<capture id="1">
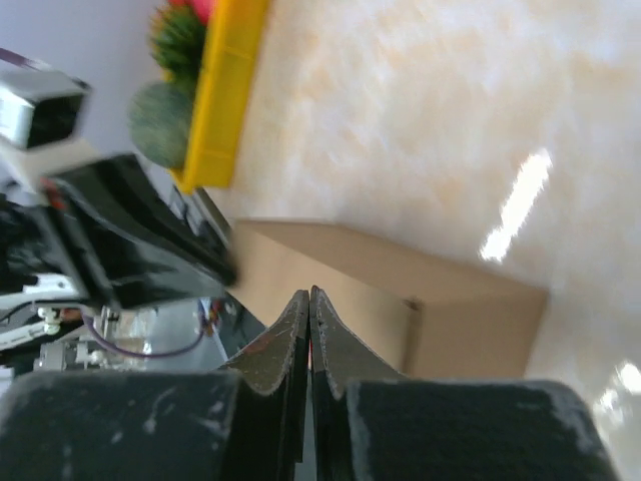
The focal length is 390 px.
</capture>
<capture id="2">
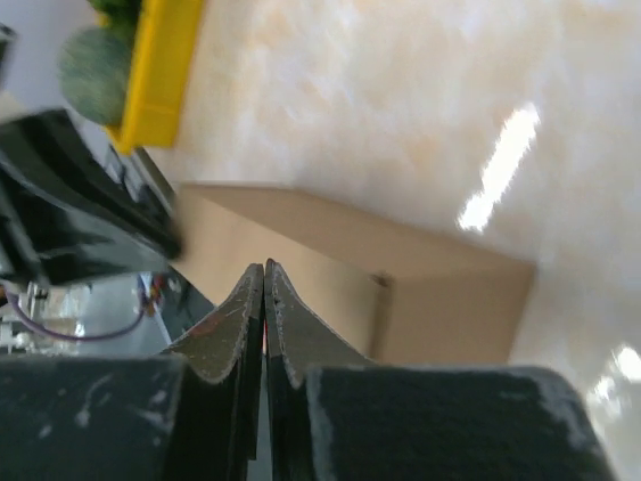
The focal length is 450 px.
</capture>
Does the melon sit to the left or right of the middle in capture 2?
left

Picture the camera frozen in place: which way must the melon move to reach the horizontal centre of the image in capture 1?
right

